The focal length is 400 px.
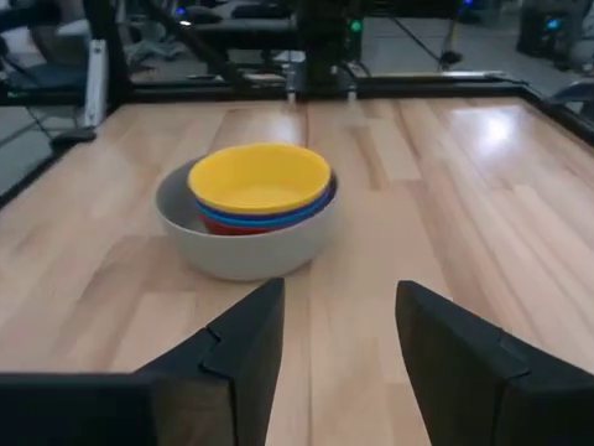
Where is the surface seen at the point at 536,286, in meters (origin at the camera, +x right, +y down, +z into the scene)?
(0.197, 0.052, 0.320)

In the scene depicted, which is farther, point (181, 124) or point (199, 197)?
point (181, 124)

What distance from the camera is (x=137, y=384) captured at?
1.29 inches

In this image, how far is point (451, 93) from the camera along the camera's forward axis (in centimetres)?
72.8

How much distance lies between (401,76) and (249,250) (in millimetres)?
627

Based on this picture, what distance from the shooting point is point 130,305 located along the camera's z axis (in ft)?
1.042

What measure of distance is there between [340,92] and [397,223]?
39.3 centimetres

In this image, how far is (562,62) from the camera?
11.942 feet

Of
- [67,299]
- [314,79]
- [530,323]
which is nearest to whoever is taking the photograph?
[530,323]

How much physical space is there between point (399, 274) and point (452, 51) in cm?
118.0

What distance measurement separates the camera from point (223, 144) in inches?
22.58

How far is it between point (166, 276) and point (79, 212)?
6.44 inches

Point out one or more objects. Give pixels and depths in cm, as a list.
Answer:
- yellow bowl (259, 177): 38.6 cm

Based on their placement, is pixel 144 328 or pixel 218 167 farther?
pixel 218 167

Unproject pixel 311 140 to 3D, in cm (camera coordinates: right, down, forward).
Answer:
(2.1, -11.8, 57.8)

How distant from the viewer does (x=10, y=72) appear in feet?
2.519

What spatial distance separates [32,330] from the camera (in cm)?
29.9

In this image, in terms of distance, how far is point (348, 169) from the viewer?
1.639 feet
